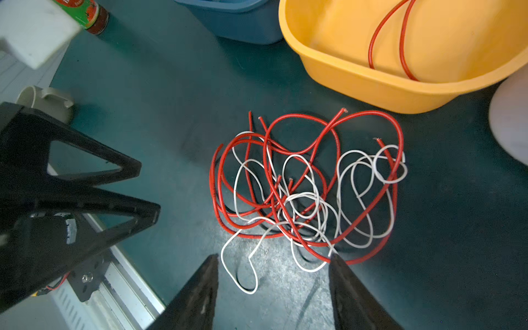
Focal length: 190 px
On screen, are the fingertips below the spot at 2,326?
no
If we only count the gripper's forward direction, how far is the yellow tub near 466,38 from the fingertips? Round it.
13 cm
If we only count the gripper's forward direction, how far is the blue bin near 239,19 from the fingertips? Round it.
17 cm
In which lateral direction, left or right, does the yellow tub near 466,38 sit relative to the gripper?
right
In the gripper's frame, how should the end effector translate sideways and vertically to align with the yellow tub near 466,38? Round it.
17 cm to the right; 11 cm up
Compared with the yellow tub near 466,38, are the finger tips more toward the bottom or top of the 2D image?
bottom
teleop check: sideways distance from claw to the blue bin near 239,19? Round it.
3 cm to the left
